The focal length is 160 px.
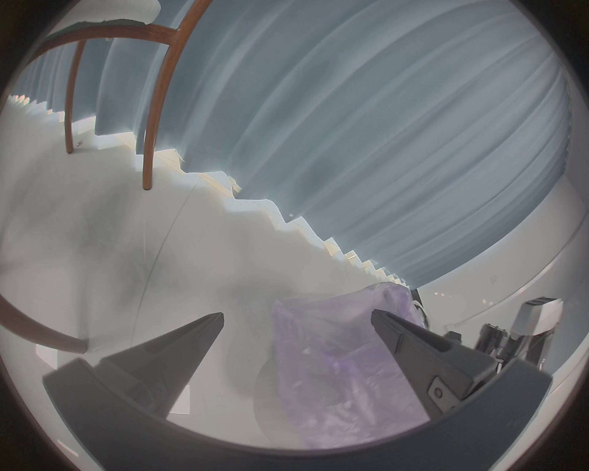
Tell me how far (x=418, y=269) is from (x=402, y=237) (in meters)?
0.69

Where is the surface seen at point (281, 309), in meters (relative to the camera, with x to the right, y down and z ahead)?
(-0.038, 0.220, 0.450)

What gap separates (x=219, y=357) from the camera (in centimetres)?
28.3

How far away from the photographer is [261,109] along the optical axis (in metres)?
0.39

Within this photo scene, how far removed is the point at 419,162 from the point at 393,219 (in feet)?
0.95

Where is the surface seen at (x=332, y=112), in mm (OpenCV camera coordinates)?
(103, -336, 361)

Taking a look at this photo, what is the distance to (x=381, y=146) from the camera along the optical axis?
0.40m

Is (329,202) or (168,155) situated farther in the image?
(329,202)

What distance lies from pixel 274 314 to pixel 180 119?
649mm

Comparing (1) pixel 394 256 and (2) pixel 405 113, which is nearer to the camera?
(2) pixel 405 113

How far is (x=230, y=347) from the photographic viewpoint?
312mm

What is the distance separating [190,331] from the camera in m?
0.06

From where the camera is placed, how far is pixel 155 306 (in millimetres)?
251

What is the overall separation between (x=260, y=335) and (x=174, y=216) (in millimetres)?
401

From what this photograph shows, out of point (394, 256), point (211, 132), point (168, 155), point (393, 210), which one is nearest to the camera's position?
point (211, 132)

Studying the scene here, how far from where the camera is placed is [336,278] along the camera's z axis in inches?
29.22

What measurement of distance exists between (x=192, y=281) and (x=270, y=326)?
0.24 metres

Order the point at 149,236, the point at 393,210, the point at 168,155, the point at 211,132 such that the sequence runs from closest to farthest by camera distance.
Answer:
1. the point at 149,236
2. the point at 211,132
3. the point at 168,155
4. the point at 393,210

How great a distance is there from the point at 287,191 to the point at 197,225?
0.35 metres

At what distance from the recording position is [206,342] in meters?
0.07

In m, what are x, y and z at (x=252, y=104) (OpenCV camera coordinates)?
(-0.117, -0.363, 0.356)

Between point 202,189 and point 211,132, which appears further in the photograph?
point 202,189

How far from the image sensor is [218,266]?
1.327 ft
